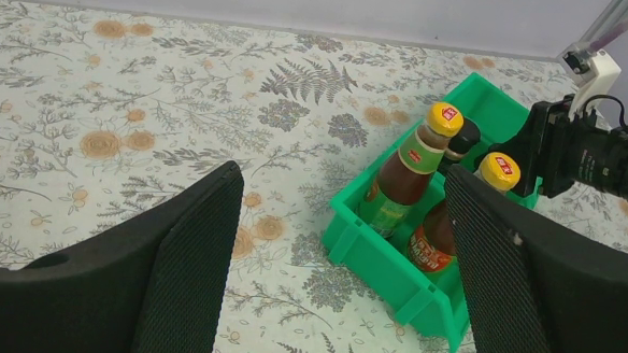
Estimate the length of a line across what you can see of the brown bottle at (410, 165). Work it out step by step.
Physical span ~ 4.2 cm
Opposite edges: (395, 154), (429, 180)
Span in pixels = sqrt((429 - 395)**2 + (180 - 154)**2) = 43 px
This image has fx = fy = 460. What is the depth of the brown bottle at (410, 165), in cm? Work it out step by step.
Distance = focal length * physical span / span in pixels = 460 * 4.2 / 43 = 44.9 cm
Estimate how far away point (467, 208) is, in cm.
12.4
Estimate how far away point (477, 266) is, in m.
0.113
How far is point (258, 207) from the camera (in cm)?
50.8
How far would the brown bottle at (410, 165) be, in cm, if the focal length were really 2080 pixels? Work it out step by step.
Distance = focal length * physical span / span in pixels = 2080 * 4.2 / 43 = 203.2 cm
